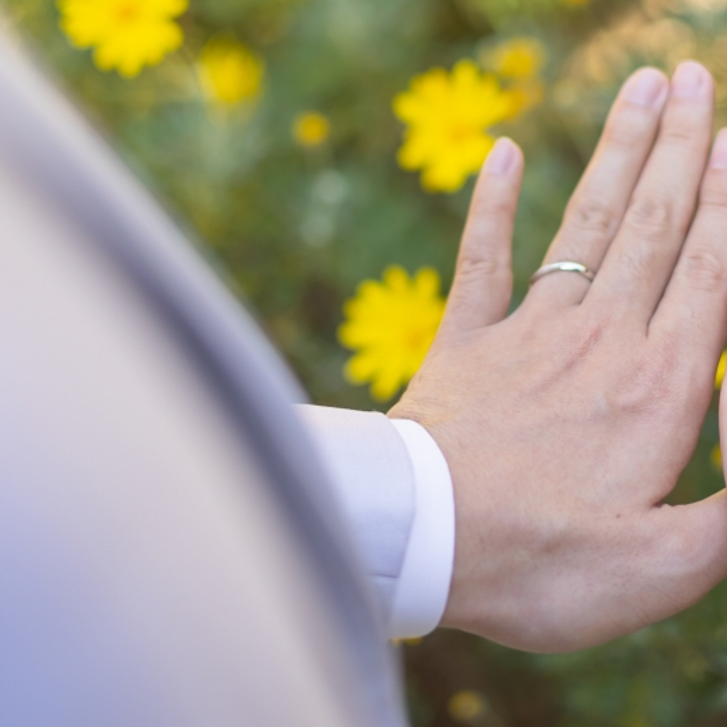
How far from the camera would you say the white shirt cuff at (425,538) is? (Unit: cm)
~43.0 cm

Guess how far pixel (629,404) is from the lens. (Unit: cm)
~45.7 cm

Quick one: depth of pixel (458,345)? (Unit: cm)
~48.2 cm

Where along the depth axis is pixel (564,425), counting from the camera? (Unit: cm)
~45.2 cm

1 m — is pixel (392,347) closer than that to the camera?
yes

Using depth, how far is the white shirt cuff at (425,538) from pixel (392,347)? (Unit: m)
~0.117 m

